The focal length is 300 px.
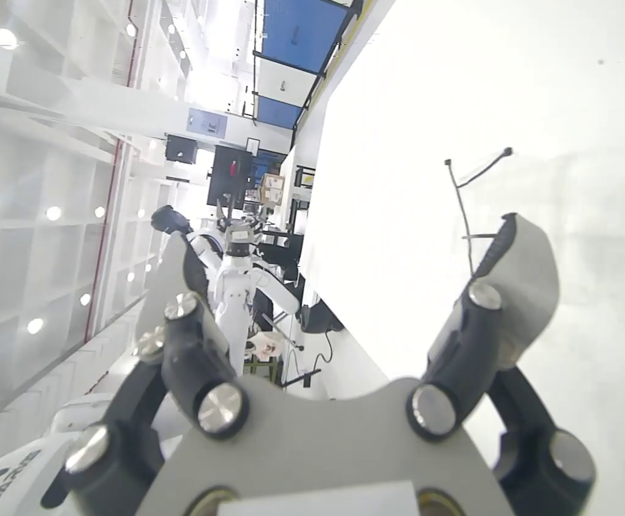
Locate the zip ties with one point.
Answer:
[460,203]

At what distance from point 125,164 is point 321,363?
763.5cm

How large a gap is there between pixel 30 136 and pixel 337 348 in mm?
6862

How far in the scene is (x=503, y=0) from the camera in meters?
0.20

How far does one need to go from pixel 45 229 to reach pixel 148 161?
8.962 ft

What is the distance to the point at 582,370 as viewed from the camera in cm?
14.8

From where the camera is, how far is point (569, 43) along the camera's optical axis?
0.504 feet

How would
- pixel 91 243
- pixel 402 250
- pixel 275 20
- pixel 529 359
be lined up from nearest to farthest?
pixel 529 359
pixel 402 250
pixel 275 20
pixel 91 243

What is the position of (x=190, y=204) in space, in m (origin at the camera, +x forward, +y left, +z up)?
(6.874, 2.882, 1.375)

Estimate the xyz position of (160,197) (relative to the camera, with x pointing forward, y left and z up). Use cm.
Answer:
(785.7, 413.3, 176.7)

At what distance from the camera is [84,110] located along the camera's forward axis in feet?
16.61

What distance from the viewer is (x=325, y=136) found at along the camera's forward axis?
81.2 centimetres

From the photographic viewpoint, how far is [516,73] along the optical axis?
19.2 cm

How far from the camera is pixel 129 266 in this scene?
810.7 cm

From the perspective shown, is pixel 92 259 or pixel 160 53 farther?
pixel 92 259

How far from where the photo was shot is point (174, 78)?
6442 millimetres

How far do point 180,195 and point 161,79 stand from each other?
2.79 m

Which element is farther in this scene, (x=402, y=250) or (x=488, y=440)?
(x=402, y=250)
